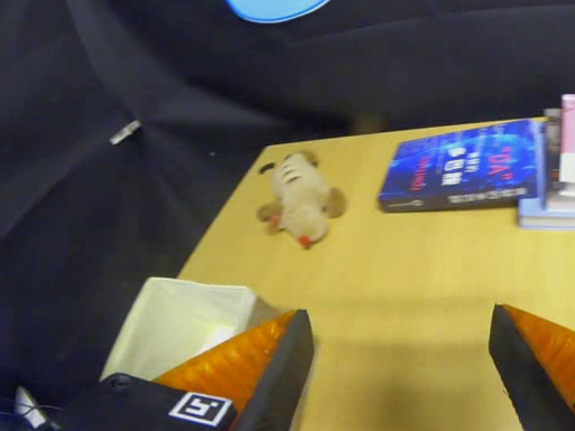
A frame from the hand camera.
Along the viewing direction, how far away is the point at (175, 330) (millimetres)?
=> 506 mm
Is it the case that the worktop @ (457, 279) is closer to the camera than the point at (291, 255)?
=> yes
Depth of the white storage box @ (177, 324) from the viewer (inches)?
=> 20.1 in
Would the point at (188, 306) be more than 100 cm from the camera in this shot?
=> no
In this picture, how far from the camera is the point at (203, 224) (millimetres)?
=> 1266 mm
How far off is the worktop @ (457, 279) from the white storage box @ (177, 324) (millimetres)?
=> 406 mm
